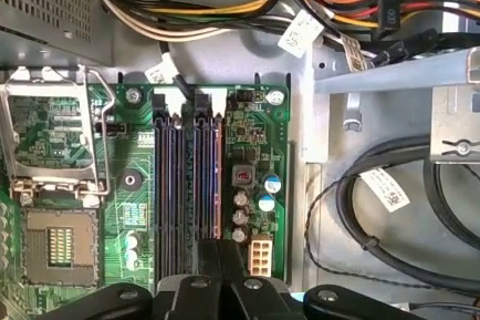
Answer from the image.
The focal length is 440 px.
Measured across, the cpu socket at (59, 240) comes to 39 mm.
The distance from the camera to the cpu socket at (59, 240) is 233 mm.
The distance between the lens and the ram at (216, 178) is 218 mm.
